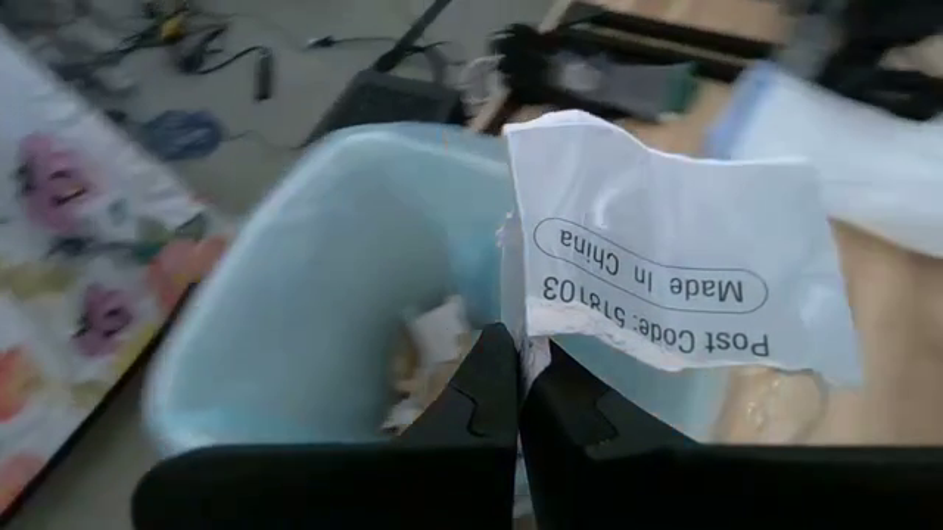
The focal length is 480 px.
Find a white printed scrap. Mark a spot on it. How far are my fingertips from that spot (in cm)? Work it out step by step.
Where the fingertips would meet: pixel (519, 354), depth ~ 11.0 cm
White printed scrap: pixel (671, 258), depth ~ 9.1 cm
Forward = object depth - fingertip depth = 9.1 - 11.0 = -1.9 cm
Right of the fingertips ~ 2.7 cm
Down from the fingertips ~ -2.1 cm
Total distance = sqrt(forward**2 + right**2 + down**2) = sqrt((-1.9)**2 + 2.7**2 + (-2.1)**2) = 3.9 cm
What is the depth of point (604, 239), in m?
0.091
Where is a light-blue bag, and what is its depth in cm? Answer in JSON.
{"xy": [280, 317], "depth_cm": 27.2}
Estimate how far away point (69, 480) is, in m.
1.165
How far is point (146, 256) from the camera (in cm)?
108.4
